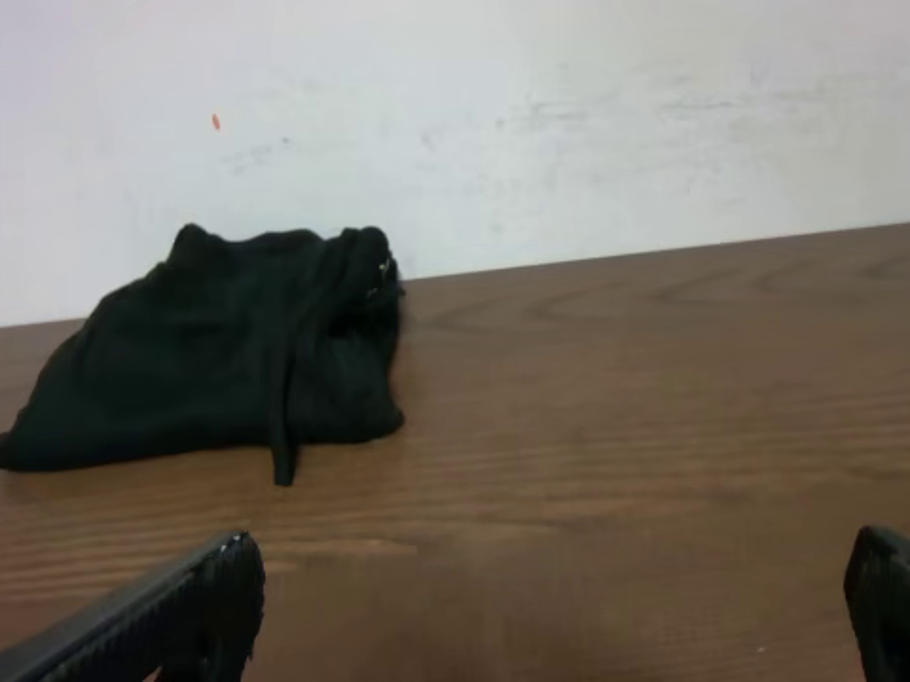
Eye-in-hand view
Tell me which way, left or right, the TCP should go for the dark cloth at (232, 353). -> left
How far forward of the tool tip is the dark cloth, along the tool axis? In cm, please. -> 29.2 centimeters
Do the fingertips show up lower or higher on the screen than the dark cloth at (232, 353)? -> lower
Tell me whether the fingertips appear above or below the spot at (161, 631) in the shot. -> above
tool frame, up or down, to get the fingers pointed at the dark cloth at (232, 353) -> down
